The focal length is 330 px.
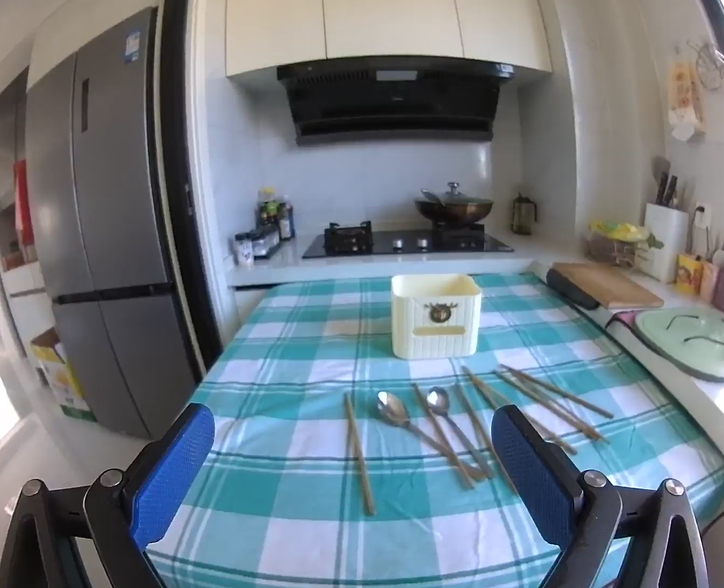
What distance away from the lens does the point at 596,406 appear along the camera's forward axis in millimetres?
414

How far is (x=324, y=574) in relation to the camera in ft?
0.755

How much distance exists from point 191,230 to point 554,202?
1.361 m

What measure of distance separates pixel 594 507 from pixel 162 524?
11.2 centimetres

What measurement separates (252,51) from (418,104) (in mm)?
700

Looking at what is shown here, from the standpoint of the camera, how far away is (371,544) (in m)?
0.266

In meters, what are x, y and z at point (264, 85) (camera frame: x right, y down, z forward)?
(-0.413, -0.920, 1.202)

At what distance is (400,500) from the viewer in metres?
0.321

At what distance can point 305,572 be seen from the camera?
0.232 metres

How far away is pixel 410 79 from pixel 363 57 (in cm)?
24.2

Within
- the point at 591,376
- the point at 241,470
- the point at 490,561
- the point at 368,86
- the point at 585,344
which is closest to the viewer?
the point at 490,561

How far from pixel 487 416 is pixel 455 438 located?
0.217 ft

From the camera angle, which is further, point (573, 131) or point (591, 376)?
point (573, 131)

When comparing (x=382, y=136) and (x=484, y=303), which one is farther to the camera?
(x=382, y=136)

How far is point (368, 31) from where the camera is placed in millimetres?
927

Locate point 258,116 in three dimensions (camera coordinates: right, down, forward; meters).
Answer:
(-0.485, -0.861, 1.381)

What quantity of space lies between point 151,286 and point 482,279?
1118 millimetres

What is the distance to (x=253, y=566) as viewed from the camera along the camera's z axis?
23.3 cm

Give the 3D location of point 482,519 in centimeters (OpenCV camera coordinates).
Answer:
(13.3, 23.9, 27.9)

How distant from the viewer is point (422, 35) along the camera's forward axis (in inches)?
36.54

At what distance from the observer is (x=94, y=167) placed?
33.29 inches

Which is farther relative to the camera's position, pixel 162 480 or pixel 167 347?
pixel 167 347

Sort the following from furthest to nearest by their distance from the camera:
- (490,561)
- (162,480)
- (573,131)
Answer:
(573,131)
(490,561)
(162,480)
